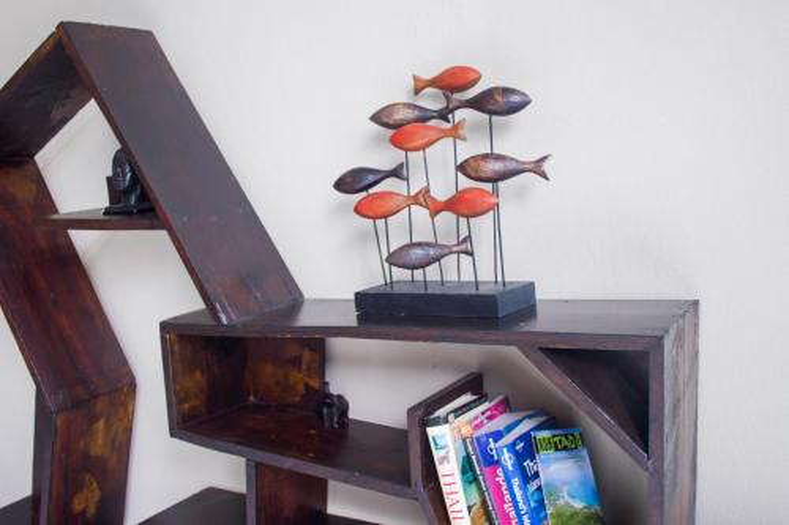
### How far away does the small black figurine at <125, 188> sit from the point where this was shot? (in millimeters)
1637 millimeters

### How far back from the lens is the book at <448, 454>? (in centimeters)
140.1 centimeters

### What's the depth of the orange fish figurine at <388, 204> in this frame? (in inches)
58.2 inches

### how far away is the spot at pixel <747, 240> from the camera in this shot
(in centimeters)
141.2 centimeters

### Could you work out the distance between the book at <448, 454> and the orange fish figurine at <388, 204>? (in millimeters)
318 millimeters

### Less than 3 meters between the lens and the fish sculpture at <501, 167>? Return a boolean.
true

